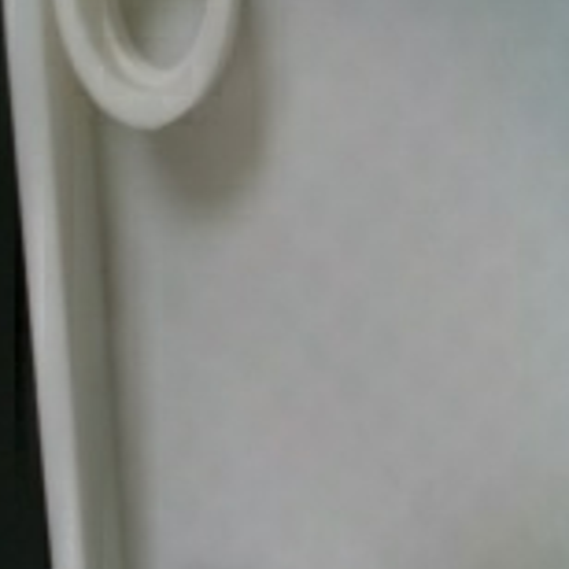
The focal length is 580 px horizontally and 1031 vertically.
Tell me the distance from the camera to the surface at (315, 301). About 0.142 m.
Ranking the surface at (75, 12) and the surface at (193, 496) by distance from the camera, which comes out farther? The surface at (193, 496).
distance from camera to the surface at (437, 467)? About 0.147 m.
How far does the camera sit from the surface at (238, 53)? About 0.135 m.
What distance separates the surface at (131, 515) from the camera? About 0.146 m.
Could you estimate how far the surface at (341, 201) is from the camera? About 0.139 m.
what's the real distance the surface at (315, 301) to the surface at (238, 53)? About 0.037 m.
